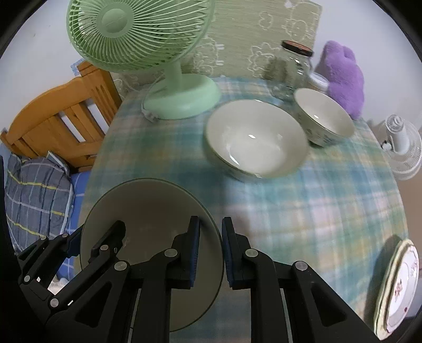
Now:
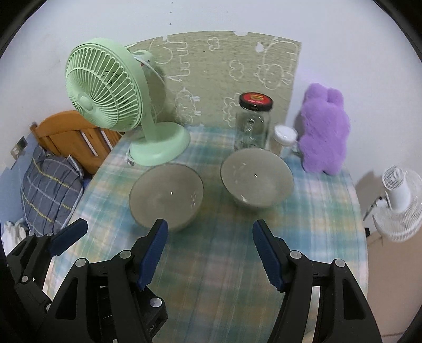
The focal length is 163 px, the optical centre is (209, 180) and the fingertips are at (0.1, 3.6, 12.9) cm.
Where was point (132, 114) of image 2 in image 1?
[191, 28]
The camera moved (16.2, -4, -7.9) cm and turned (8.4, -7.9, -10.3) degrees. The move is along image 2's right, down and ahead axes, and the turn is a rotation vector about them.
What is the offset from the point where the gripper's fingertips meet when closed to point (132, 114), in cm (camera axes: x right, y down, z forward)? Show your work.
Same point in image 1: (191, 28)
Lens distortion: too large to triangulate
Depth: about 24.6 cm
Right of the camera: about -13.7 cm
Down from the camera: about -11.6 cm
From the fingertips = (right, down, depth) - fingertips = (-13.7, -11.6, 24.6) - (0.1, 3.6, 12.9) = (-13.8, -15.2, 11.7) cm
Between the fingers? no
